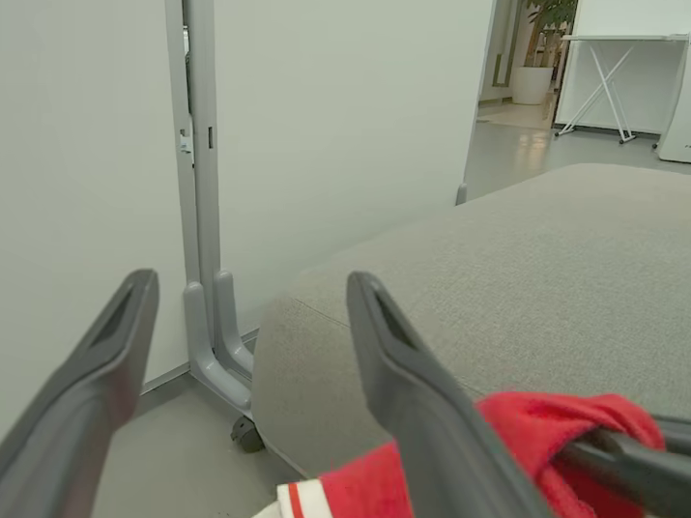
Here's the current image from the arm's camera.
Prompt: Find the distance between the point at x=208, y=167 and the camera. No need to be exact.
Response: Roughly 0.76 m

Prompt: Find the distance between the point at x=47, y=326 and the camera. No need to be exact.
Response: Roughly 0.60 m

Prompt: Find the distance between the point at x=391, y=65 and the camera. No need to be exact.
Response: Roughly 1.06 m

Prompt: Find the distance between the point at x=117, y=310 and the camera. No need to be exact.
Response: Roughly 0.09 m

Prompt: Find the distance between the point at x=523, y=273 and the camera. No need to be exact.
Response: Roughly 0.61 m

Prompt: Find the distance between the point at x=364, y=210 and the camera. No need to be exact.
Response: Roughly 1.15 m

